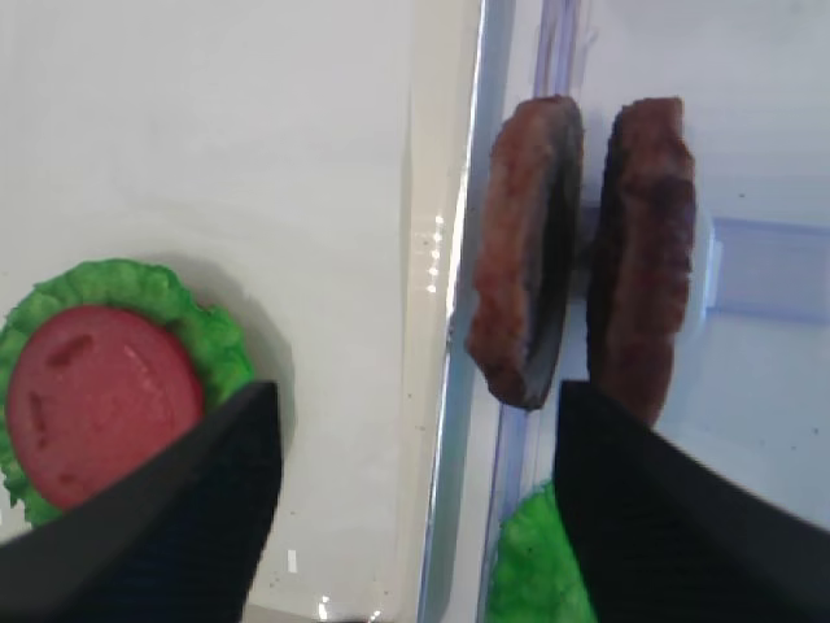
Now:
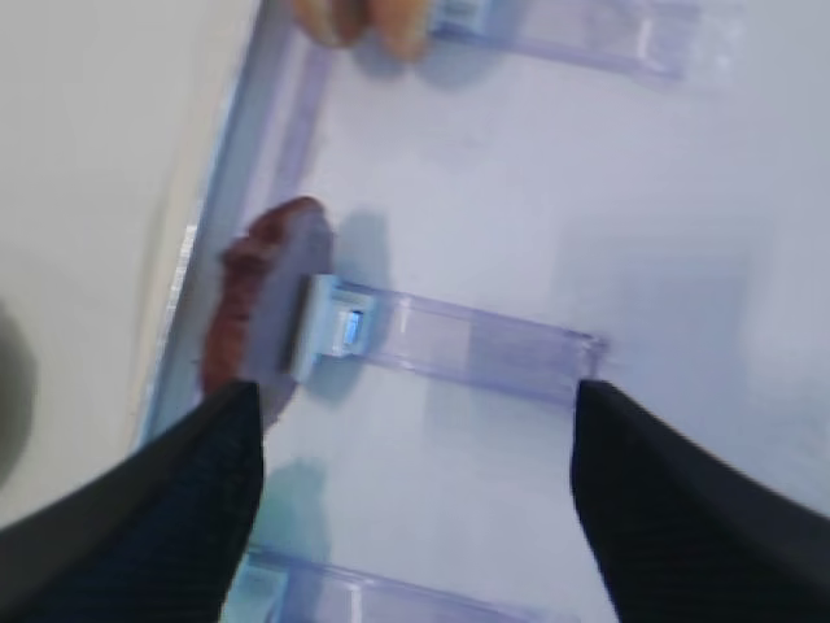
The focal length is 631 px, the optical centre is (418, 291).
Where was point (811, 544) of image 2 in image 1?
on the gripper
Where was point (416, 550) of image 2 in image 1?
hidden
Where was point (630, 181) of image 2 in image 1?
out of view
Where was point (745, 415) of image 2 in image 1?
out of view
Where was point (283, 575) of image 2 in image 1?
hidden
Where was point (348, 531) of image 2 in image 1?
hidden
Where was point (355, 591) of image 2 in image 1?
hidden
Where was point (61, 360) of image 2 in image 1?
[315, 342]
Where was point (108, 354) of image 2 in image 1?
[367, 331]
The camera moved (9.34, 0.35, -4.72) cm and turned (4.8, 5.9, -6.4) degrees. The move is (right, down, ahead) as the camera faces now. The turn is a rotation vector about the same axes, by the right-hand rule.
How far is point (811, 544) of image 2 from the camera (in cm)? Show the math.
In image 1: it moves with the camera, so can't triangulate
Estimated depth ≈ 6.6 cm
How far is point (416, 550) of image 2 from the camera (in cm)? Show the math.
In image 1: hidden, so can't triangulate
Estimated depth ≈ 28.1 cm
